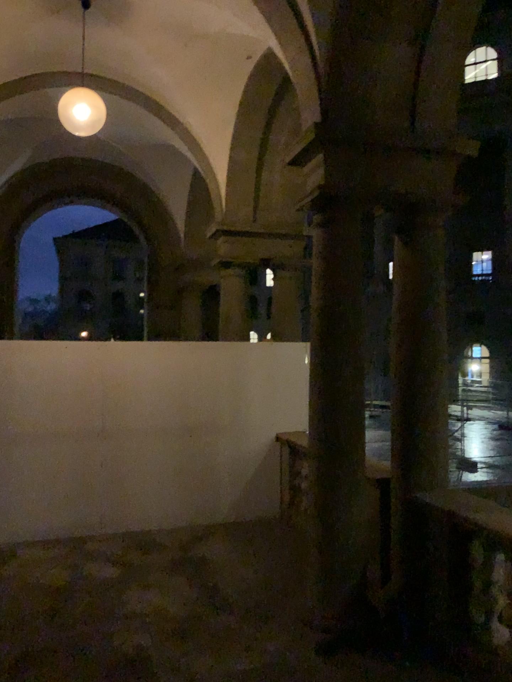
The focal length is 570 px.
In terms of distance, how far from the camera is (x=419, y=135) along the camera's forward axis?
13.8ft

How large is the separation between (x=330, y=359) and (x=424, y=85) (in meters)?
2.11

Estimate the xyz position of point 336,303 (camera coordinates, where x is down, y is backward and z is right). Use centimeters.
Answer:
(-21, -400, 57)

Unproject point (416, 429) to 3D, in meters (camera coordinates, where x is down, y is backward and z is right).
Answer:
(0.69, -4.15, 1.17)

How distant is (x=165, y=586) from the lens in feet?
15.4

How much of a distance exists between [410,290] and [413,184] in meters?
0.77

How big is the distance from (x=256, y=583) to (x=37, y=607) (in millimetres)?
1707

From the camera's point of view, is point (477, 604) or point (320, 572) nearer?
point (477, 604)

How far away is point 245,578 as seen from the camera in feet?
15.8

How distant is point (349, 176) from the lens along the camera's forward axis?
4031 mm

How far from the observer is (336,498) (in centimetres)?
392

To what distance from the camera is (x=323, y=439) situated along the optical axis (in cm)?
397

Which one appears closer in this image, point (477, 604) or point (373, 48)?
point (477, 604)

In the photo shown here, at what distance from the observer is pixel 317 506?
13.1 feet

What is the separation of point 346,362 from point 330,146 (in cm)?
151

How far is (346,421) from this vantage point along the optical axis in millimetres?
3943

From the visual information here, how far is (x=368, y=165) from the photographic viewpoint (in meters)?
4.08

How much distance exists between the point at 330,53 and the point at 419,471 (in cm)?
298

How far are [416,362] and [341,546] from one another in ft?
4.63

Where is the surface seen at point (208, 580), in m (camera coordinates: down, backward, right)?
(2.08, -4.78, -0.39)
